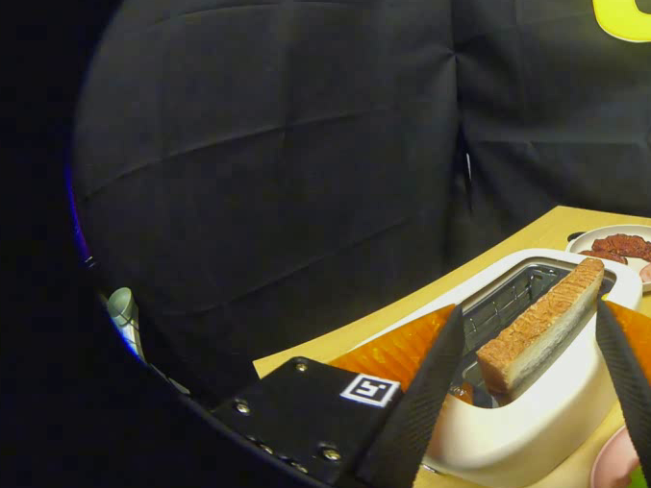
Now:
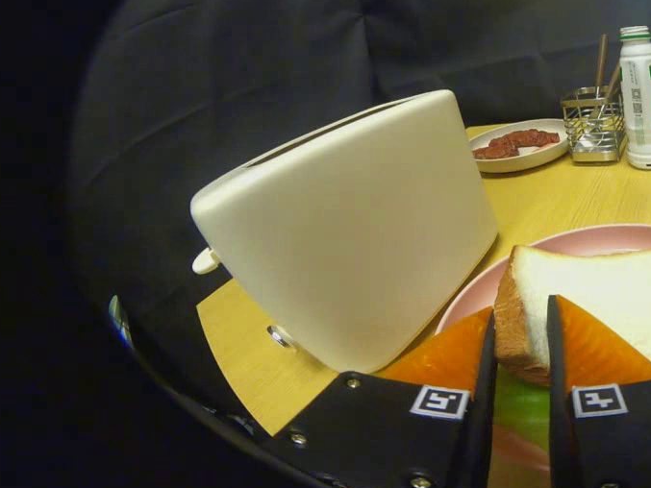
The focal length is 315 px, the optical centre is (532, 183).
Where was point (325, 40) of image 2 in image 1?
[412, 78]
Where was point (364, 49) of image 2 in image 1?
[453, 93]
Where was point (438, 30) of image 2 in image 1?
[540, 91]
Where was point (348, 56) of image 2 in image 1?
[435, 99]
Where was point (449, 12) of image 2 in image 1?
[555, 73]
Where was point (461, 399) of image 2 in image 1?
on the gripper
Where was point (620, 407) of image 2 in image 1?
on the gripper
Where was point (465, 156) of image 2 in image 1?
hidden
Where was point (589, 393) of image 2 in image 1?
on the gripper
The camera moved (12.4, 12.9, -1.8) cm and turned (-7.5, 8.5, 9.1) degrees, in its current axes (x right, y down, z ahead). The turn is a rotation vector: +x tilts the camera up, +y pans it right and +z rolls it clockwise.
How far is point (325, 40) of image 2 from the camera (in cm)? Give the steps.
Match in image 1: (412, 78)
Lens distortion: too large to triangulate
Depth by eye ~ 72.8 cm
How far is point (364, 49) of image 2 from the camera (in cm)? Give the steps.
Match in image 1: (453, 93)
Lens distortion: too large to triangulate
Depth by eye ~ 87.4 cm
